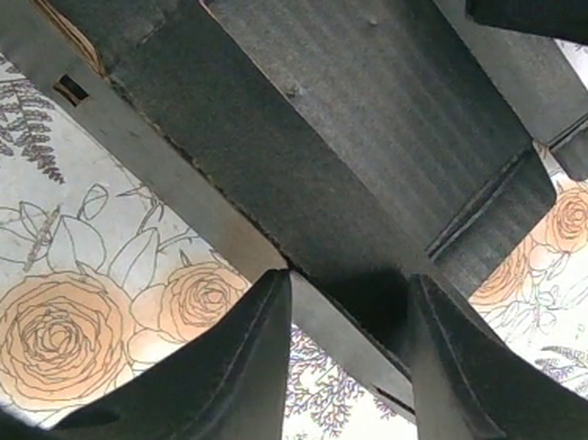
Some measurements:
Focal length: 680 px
Prompt: Give me the depth of point (176, 130). I need it in inches. Just the number.
Response: 4.8

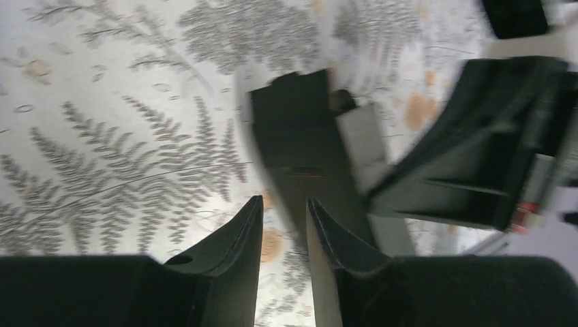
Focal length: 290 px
Prompt: Give me the depth of point (95, 79). I need it in inches. Just the number.
Response: 6.3

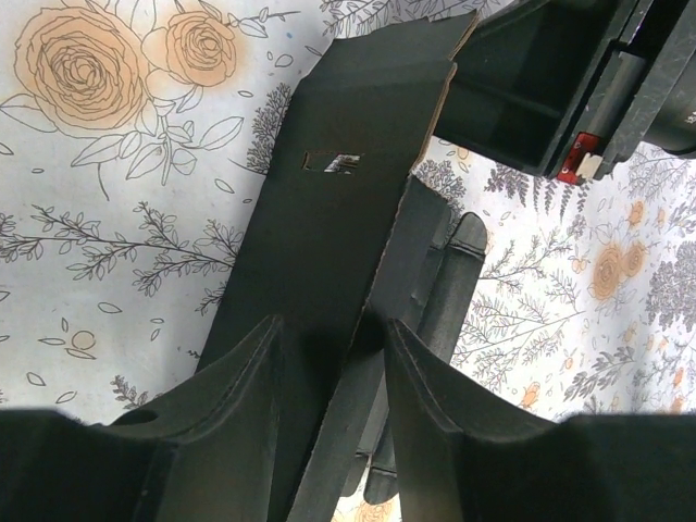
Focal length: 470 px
Prompt: Give me the depth of point (534, 193). I need it in inches. Just the number.
Response: 11.7

